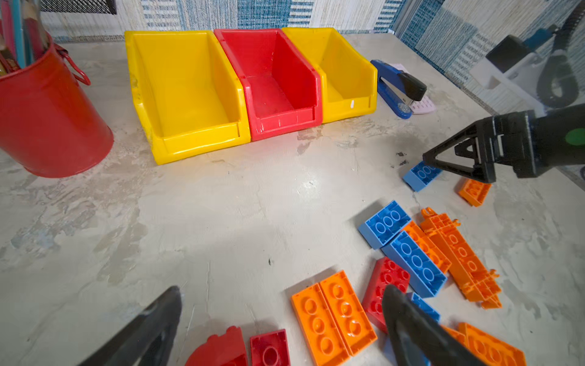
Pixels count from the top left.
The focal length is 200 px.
relative depth the point at (335, 100) wrt the small red brick at (270, 348) ... 236 millimeters
relative depth the orange brick at (474, 191) wrt the table at (221, 206) ... 80 millimeters
relative depth the point at (439, 105) wrt the point at (130, 122) ... 188 millimeters
the point at (299, 203) distance from viewpoint ... 279 millimeters
far object the point at (42, 156) vs the point at (350, 121) ... the point at (350, 121)
camera depth of the point at (284, 89) ... 388 millimeters
line length the small red brick at (270, 348) to the table at (221, 206) ... 146 millimeters
